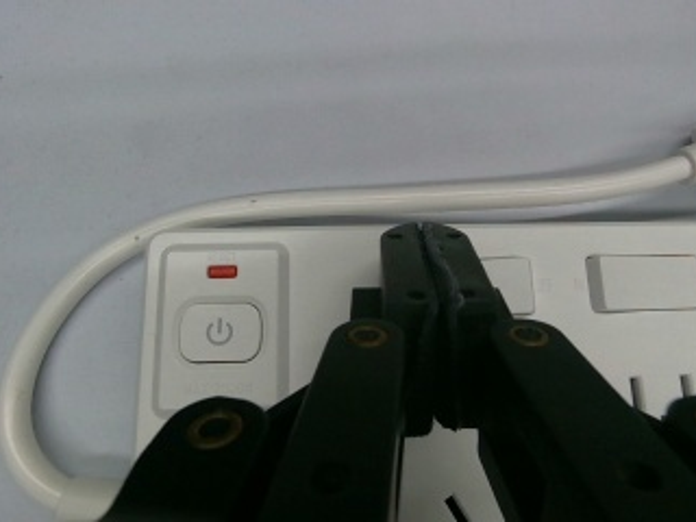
Distance from camera: which is greater, the point at 610,192 or the point at 244,83?
the point at 244,83
How far is the point at 85,66 from me, looking through this camera in m?
approx. 0.152 metres
Guess how far the point at 57,244 is from the lens. Give it in m.
approx. 0.140 metres
How far does the camera sit from the point at 436,279 in m?
approx. 0.085 metres
Let me know the depth of the point at 51,48. Give it in m.
approx. 0.154 metres
